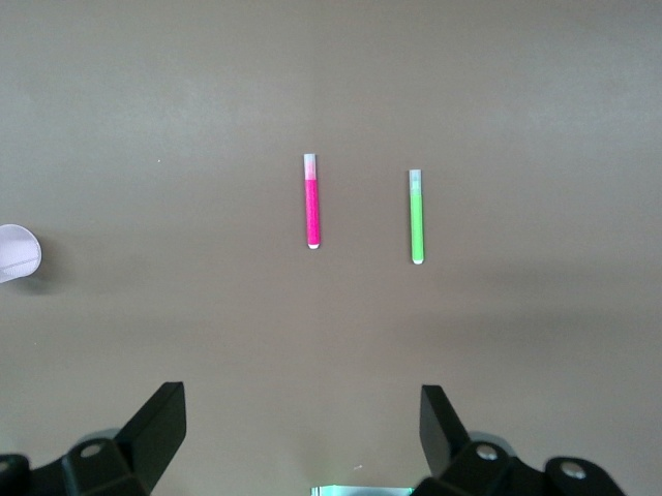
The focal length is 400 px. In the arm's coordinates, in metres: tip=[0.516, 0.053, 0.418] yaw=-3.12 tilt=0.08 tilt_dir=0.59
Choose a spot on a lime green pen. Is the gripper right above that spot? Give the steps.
Lime green pen: pixel (415, 175)
Going straight down, the gripper lands at: (343, 243)
Offset right in the picture: about 0.100 m
Offset up in the picture: about 0.096 m
Picture right, in the arm's axes = (cos(yaw), sin(yaw)) = (cos(-3.12), sin(-3.12)) = (-1.000, -0.022)
Picture up, in the arm's axes = (-sin(yaw), cos(yaw)) = (0.022, -1.000)
Move = offset right * picture right + offset up * picture up = 0.100 * (-1.000, -0.022) + 0.096 * (0.022, -1.000) = (-0.098, -0.098) m
Goal = tip + move = (0.516, 0.053) + (-0.098, -0.098) = (0.418, -0.045) m
Length of the move = sqrt((-0.098)^2 + (-0.098)^2) = 0.139 m
Lined up (within 0.02 m)? 0.139 >= 0.02, so no
